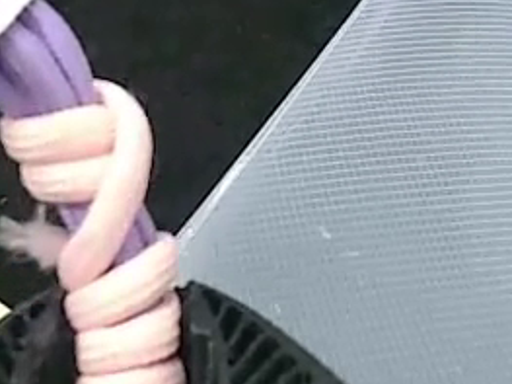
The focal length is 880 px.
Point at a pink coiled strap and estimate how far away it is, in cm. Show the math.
Position in the image: (84, 153)
Edges: (61, 285), (176, 256)
Size in the image = sqrt((176 - 61)**2 + (285 - 256)**2) = 119 px
True size ~ 1.6 cm
Depth = focal length * true size / size in the image = 880 * 1.6 / 119 = 11.8 cm
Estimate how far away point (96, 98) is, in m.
0.113
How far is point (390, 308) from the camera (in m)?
0.245
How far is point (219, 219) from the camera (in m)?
0.247
